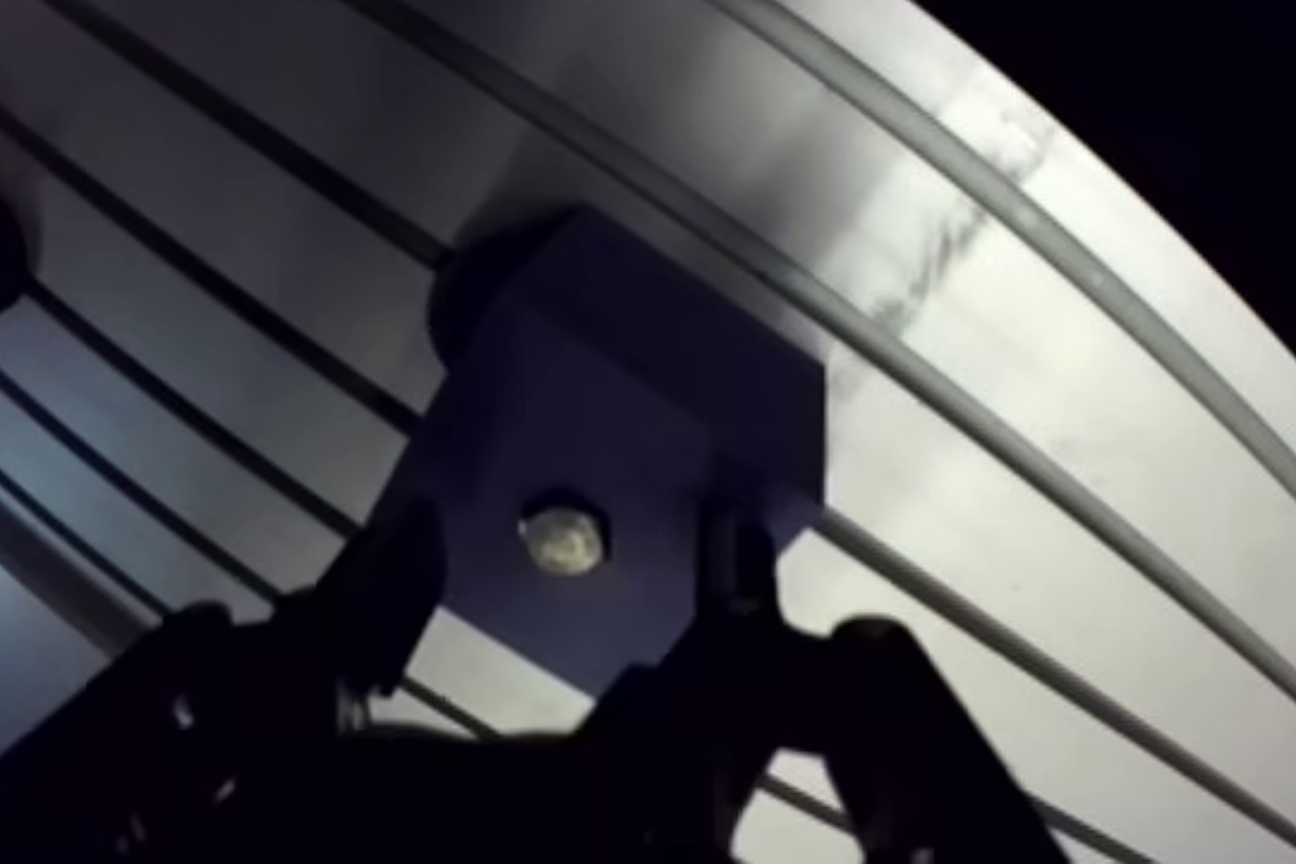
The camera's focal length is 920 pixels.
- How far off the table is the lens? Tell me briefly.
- The camera is at 22.2 cm.
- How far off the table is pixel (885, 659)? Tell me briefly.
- It's 12.9 cm up.
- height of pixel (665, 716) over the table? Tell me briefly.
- It's 14.7 cm up.
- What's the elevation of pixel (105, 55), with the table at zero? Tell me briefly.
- It's 0.0 cm up.
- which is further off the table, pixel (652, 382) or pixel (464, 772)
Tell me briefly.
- It's pixel (464, 772).
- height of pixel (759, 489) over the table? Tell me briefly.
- Its height is 7.1 cm.
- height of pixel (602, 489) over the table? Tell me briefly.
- It's 7.0 cm up.
